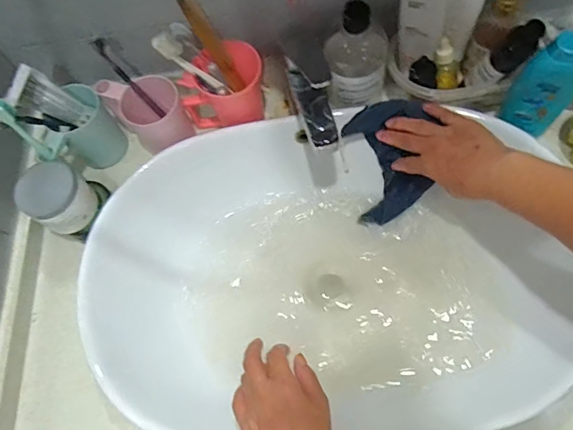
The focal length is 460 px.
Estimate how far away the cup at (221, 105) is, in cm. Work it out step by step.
Edge pixels: (226, 39), (226, 127)
Real span ≈ 11.6 cm
Span in the image = 127 - 39 = 88 px
Distance = focal length · real span / span in the image = 460 · 11.6 / 88 = 60.6 cm
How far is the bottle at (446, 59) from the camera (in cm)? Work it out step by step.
Edge pixels: (444, 36), (448, 89)
Real span ≈ 6.9 cm
Span in the image = √((448 - 444)² + (89 - 36)²) = 53 px
Distance = focal length · real span / span in the image = 460 · 6.9 / 53 = 59.9 cm
